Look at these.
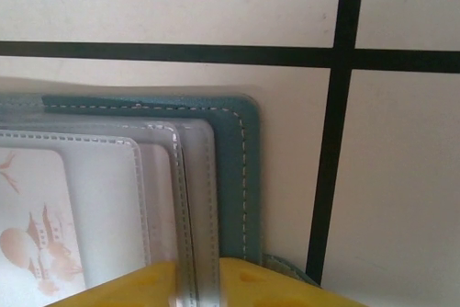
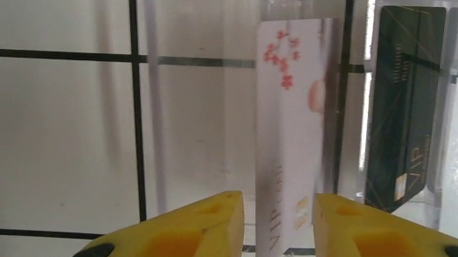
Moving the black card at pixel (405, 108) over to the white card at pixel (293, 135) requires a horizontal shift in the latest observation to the left.
